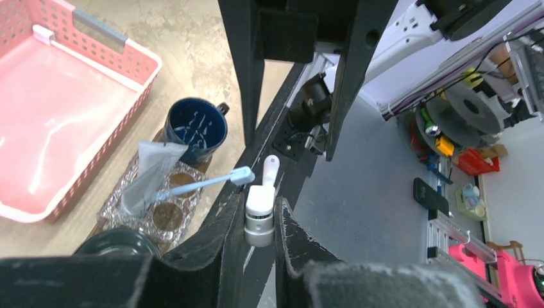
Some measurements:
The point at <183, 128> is 4.7 cm above the table.
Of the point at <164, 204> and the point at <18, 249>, the point at <164, 204> is higher.
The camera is 46.5 cm above the table.
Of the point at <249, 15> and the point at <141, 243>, the point at <249, 15> is higher.
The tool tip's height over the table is 33.6 cm.
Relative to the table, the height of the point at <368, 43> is 39.5 cm.
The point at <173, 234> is 10.4 cm above the table.
